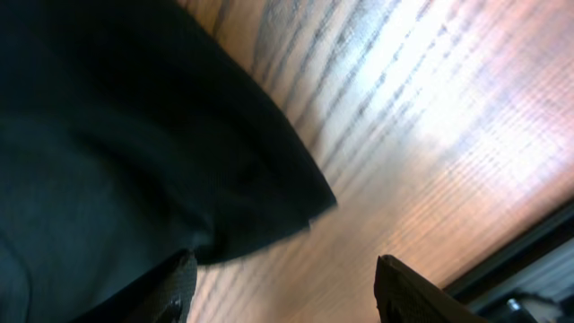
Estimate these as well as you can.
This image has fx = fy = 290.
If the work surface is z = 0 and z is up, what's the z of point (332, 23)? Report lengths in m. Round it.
0.00
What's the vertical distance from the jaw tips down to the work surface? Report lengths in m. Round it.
0.03
